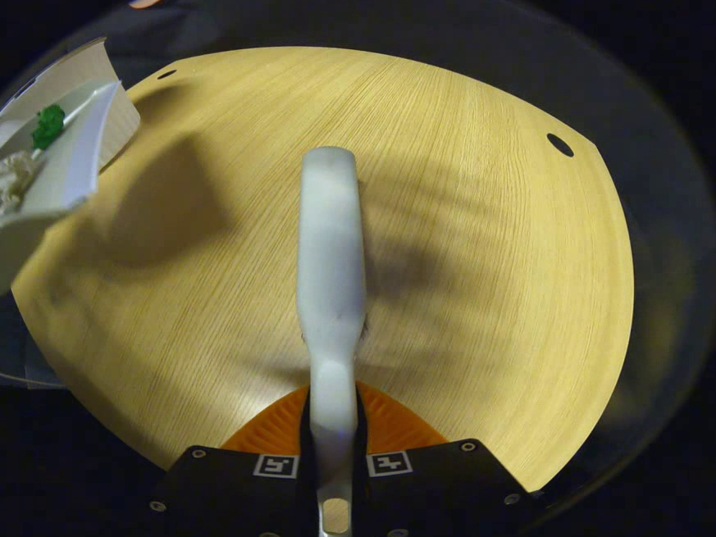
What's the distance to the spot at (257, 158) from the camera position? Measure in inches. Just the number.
7.8
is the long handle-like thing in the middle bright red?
no, it's white or light grey.
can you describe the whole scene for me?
a fisheye camera looks down at a light wood-grain tabletop with dark surroundings. a pale, long object stretches up the middle from a black and orange gripper with square markers on it. at the left edge there's a white container with something green and something whitish inside.
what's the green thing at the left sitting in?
it's in a white container, next to something whitish and crumpled.
